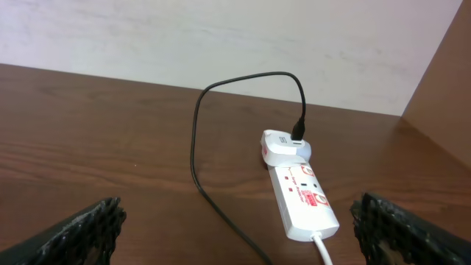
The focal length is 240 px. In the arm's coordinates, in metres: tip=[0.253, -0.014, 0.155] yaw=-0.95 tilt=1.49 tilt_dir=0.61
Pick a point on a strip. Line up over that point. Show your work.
Strip: at (303, 199)
Going straight down, the gripper lands: below the picture
Offset right in the picture: about 0.105 m
Offset up in the picture: about 0.152 m
Picture right, in the arm's axes = (cos(yaw), sin(yaw)) = (cos(-0.95), sin(-0.95)) = (0.582, -0.813)
Picture up, in the arm's axes = (-sin(yaw), cos(yaw)) = (0.813, 0.582)
Move = offset right * picture right + offset up * picture up = 0.105 * (0.582, -0.813) + 0.152 * (0.813, 0.582) = (0.185, 0.003) m
Target = tip + move = (0.253, -0.014) + (0.185, 0.003) = (0.438, -0.011) m
Distance to move = sqrt(0.185^2 + 0.003^2) = 0.185 m
Lined up before the move (within 0.02 m)? 0.185 >= 0.02, so no
